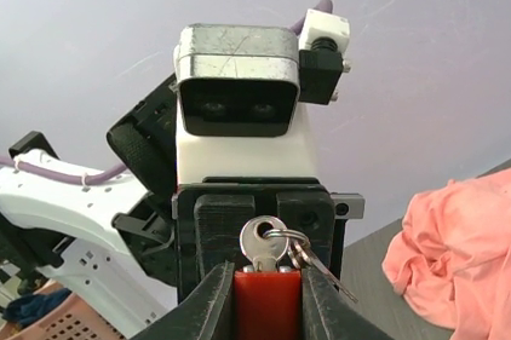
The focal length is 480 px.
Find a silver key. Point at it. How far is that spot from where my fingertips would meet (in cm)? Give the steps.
Where the fingertips would meet: at (267, 275), depth ≈ 14.9 cm
Silver key: at (263, 249), depth ≈ 14.1 cm
Forward = object depth - fingertip depth = 14.1 - 14.9 = -0.8 cm
Right of the fingertips ≈ -0.1 cm
Down from the fingertips ≈ -0.9 cm
Distance = sqrt(forward^2 + right^2 + down^2) = sqrt((-0.8)^2 + (-0.1)^2 + (-0.9)^2) = 1.2 cm
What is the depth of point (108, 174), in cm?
37.7
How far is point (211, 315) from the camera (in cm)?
10.1
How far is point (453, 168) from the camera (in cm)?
82.1
